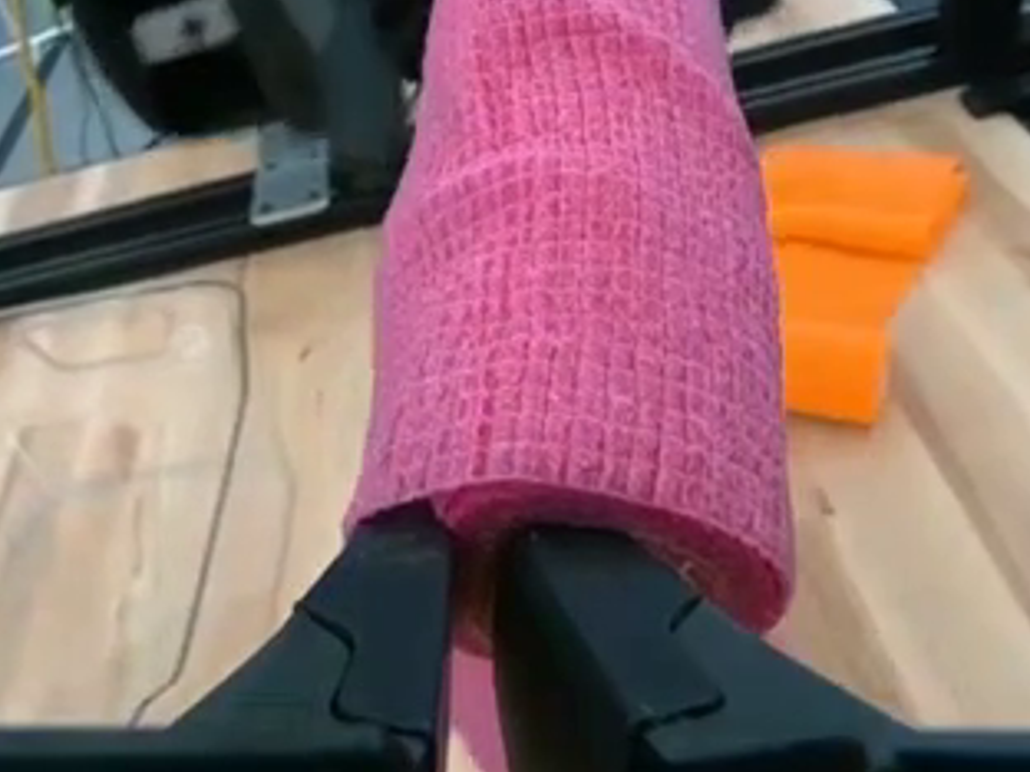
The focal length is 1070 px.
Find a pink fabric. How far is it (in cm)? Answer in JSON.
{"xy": [579, 315], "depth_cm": 9.8}
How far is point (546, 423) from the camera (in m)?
0.091
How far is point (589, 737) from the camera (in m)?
0.068
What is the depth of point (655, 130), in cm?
11.2
